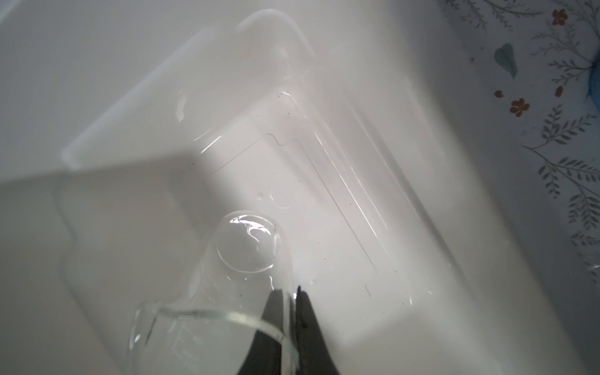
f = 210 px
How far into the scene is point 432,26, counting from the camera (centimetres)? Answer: 20.9 centimetres
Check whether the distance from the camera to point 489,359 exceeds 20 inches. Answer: nope
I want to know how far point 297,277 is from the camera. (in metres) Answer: 0.248 metres
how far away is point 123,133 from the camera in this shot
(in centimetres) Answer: 25.0 centimetres
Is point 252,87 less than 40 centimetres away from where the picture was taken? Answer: yep
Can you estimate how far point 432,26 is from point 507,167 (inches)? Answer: 6.1 inches
